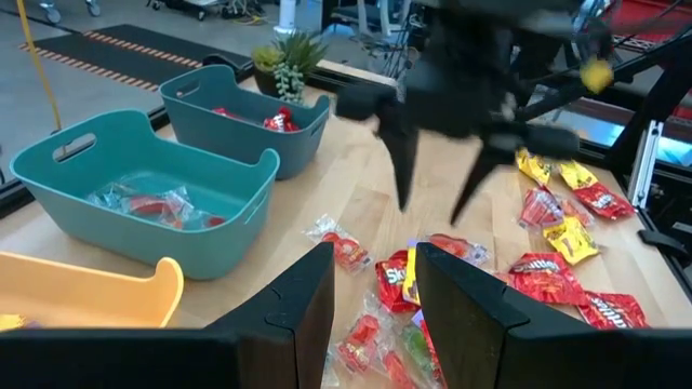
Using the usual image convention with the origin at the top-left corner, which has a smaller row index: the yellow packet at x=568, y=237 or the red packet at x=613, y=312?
the yellow packet
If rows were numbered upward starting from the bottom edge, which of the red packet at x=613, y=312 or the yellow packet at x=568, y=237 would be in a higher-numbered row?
the yellow packet
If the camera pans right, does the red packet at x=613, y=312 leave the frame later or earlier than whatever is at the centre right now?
later
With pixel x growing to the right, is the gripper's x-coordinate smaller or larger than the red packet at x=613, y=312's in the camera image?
smaller
